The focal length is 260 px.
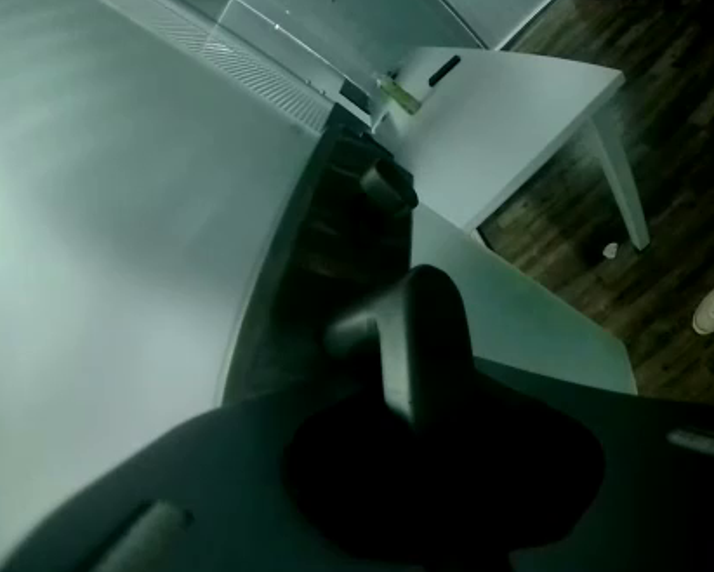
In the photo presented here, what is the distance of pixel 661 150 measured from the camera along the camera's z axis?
0.48 metres

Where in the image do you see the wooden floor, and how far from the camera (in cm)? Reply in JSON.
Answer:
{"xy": [575, 209], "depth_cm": 82.6}

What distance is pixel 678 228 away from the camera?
0.45m

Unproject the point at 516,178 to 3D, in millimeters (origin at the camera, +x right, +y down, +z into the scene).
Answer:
(263, -177, 354)

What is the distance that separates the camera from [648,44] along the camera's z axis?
42.1 cm

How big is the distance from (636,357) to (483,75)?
1.03m

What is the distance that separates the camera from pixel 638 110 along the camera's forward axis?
1.812 feet

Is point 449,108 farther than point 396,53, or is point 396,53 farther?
point 396,53

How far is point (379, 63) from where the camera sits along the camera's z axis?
1.82 meters

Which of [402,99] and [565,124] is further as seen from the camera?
[402,99]

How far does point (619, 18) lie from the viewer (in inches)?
21.14

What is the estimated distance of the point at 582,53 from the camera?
0.82m

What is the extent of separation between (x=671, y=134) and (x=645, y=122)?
150 millimetres

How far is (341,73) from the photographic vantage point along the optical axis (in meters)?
1.91

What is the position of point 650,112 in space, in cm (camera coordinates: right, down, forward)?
(125.3, -72.2, 50.0)

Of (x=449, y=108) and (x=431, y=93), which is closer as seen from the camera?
(x=449, y=108)

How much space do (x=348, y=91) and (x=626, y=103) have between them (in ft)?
5.52

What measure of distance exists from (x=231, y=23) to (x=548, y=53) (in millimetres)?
2305
